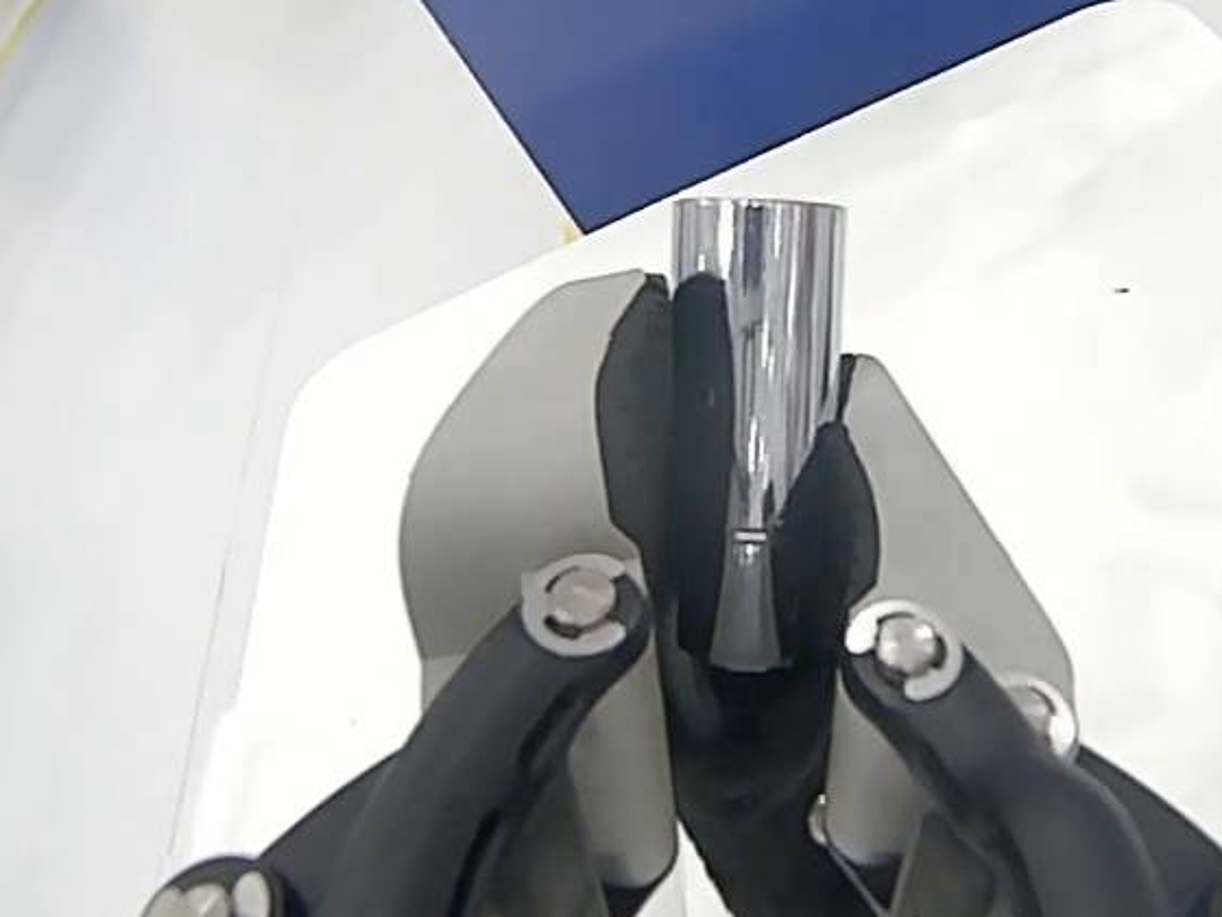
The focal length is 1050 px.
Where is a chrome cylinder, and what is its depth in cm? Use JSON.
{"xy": [775, 258], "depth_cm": 10.9}
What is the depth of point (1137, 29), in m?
0.589
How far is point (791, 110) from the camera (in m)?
0.699
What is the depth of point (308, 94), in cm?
251.5
